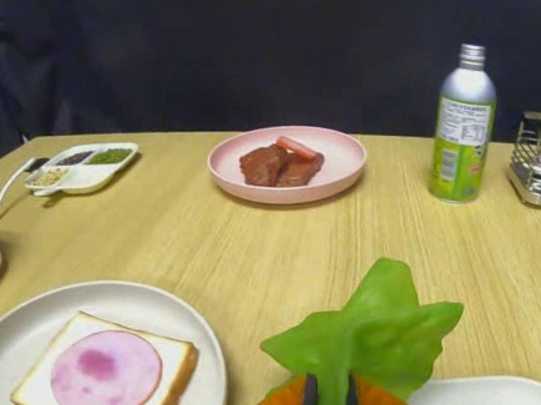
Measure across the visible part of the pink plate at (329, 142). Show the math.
Actual span: about 21.5 cm
Opposite edges: (208, 165), (363, 165)
Span in pixels = 363 - 208 = 155 px
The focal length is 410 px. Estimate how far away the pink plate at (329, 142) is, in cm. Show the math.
Distance = focal length * actual span / span in pixels = 410 * 21.5 / 155 = 56.9 cm
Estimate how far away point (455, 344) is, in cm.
27.8
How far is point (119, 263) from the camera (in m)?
0.36
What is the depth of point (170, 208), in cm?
47.3
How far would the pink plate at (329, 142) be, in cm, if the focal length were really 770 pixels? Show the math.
Distance = focal length * actual span / span in pixels = 770 * 21.5 / 155 = 106.8 cm
